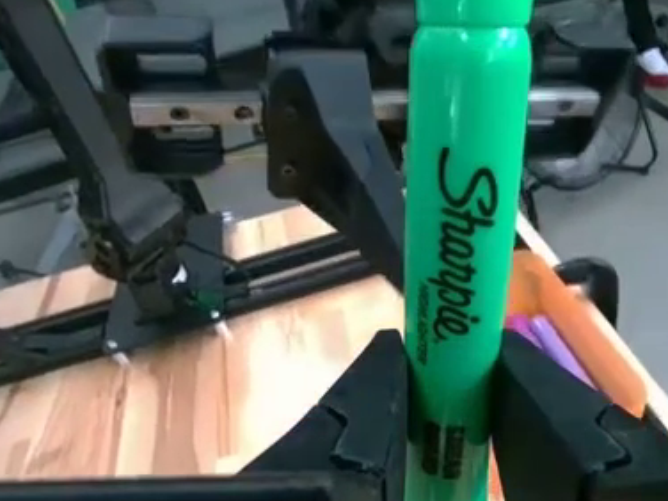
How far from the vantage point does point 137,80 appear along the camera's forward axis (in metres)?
0.190

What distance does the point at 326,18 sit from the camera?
19.3 cm

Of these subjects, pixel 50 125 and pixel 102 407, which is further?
pixel 102 407

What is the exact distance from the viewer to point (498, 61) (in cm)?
7.0

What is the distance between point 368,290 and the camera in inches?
24.18

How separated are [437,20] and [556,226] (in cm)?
195.6

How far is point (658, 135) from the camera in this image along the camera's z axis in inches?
85.48

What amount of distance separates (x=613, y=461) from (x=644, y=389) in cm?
36.2

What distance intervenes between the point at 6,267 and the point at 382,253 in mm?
2492

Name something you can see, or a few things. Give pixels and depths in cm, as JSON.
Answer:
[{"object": "glossy green plastic highlighter marker", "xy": [461, 297], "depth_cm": 8.2}]

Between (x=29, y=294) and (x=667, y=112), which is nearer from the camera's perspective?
(x=29, y=294)

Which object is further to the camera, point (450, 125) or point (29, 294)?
point (29, 294)

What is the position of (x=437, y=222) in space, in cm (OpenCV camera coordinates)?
(1.5, -0.4, 8.0)

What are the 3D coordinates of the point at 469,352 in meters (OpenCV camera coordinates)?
(0.021, 0.015, 0.085)

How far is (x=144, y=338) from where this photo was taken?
2.026ft

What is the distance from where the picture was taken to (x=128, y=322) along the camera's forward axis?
2.077 ft

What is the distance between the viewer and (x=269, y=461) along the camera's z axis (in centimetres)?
6.2

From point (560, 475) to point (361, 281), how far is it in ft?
1.862
